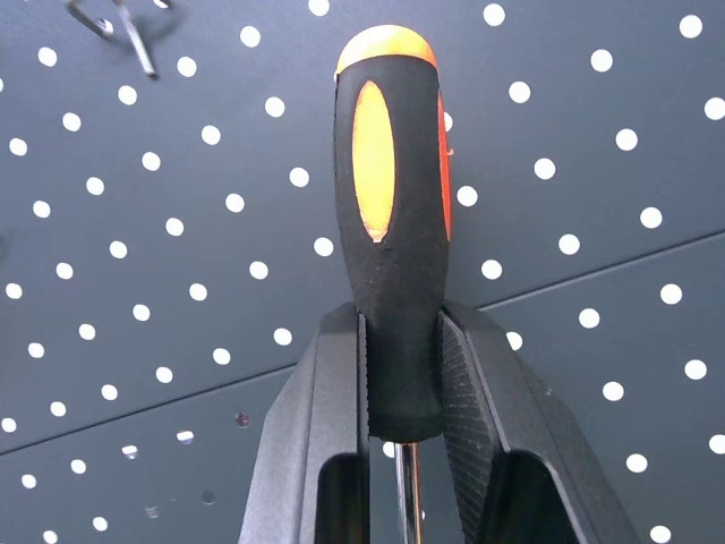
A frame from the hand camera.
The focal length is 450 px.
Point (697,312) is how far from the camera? 138 millimetres
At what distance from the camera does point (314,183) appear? 148 millimetres
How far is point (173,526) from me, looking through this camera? 173 millimetres
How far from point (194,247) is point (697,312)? 166 millimetres
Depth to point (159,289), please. 160 millimetres
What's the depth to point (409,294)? 86 millimetres
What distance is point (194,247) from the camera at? 157 millimetres
